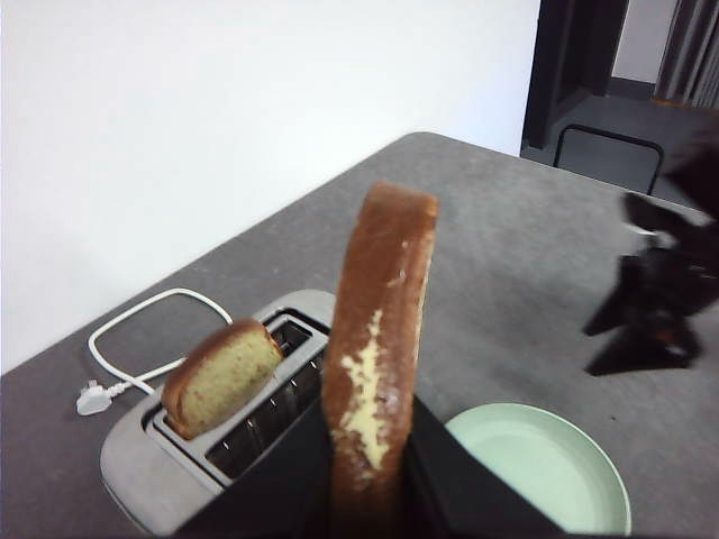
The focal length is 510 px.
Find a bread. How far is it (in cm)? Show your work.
Location: (228, 370)
Opposite edges: (194, 350), (243, 405)
Span in pixels = √((243 - 194)² + (405 - 350)²) = 74 px
Actual span ≈ 6.3 cm
Distance from the camera = focal length · actual span / span in pixels = 510 · 6.3 / 74 = 43.4 cm
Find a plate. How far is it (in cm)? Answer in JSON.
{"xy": [533, 448], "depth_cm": 57.6}
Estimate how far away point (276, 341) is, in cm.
49.4
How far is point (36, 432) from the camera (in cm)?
62.2
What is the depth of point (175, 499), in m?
0.36
